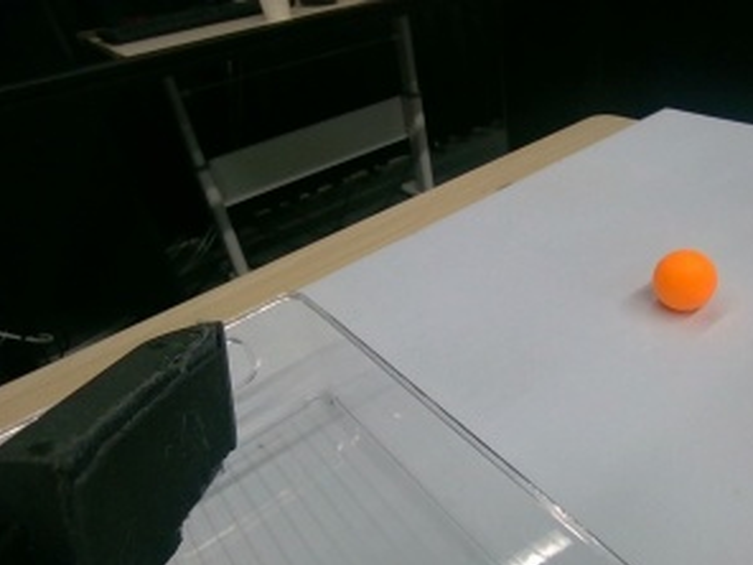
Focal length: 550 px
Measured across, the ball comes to 0.041 meters.
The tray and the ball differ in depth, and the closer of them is the tray.
